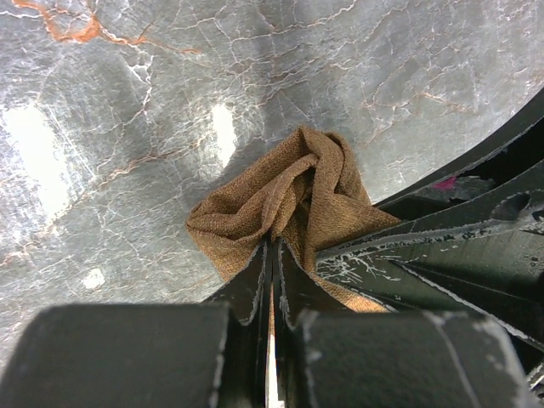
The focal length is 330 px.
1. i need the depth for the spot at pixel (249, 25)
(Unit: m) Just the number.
0.137
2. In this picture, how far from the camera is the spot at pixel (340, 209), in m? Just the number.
0.126
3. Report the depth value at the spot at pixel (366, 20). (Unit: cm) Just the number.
15.6
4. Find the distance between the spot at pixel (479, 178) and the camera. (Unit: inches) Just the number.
4.6
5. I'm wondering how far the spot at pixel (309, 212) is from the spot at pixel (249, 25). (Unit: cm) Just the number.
8.1
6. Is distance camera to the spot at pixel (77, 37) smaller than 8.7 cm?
no
